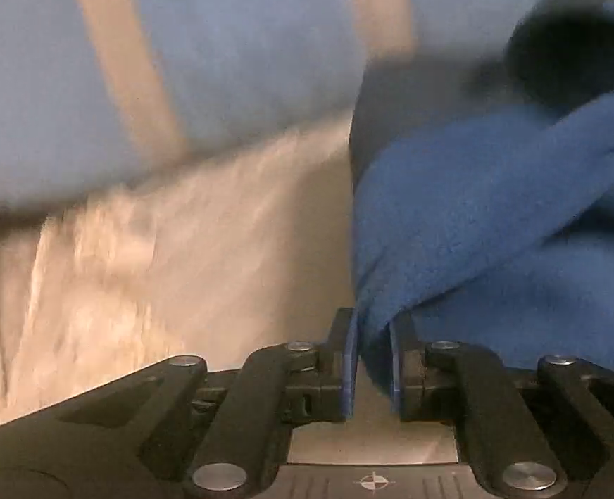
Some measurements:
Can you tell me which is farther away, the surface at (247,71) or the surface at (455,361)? surface at (247,71)
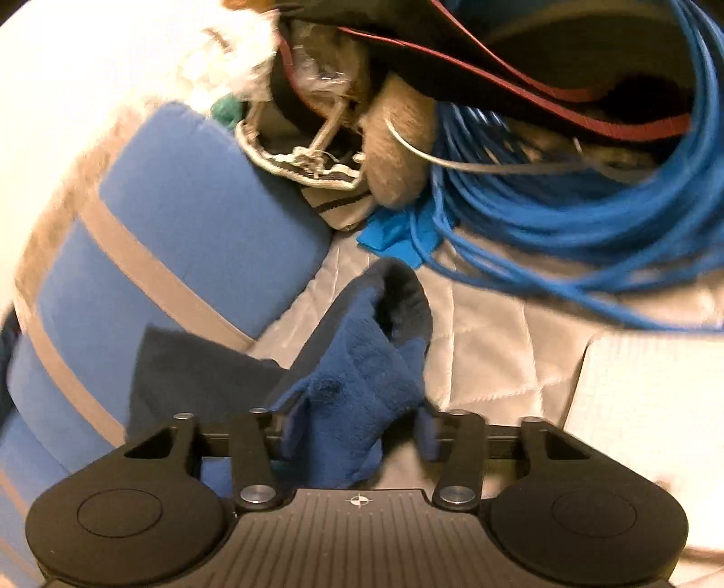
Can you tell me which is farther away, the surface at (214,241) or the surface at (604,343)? surface at (214,241)
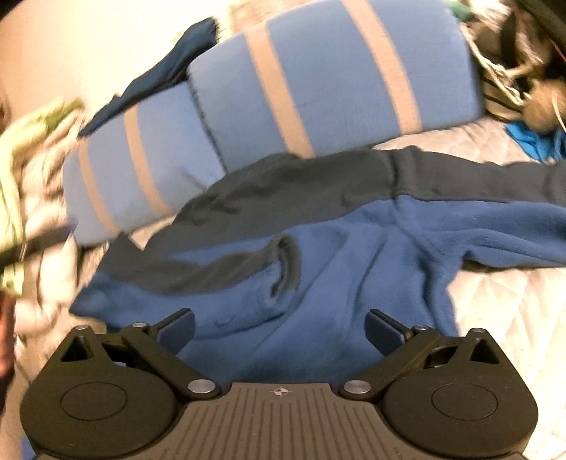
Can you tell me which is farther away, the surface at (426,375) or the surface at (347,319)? surface at (347,319)
